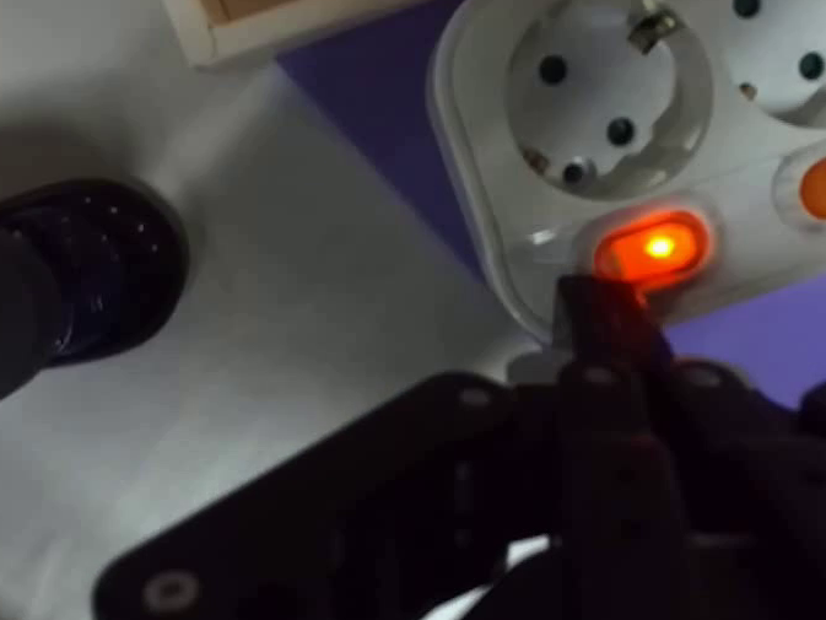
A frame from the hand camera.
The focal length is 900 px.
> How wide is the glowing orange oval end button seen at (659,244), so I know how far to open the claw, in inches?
Around 0.5 in.
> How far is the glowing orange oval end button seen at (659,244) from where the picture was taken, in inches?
Around 6.7 in.
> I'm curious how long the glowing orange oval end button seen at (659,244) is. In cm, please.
Around 2.3 cm.
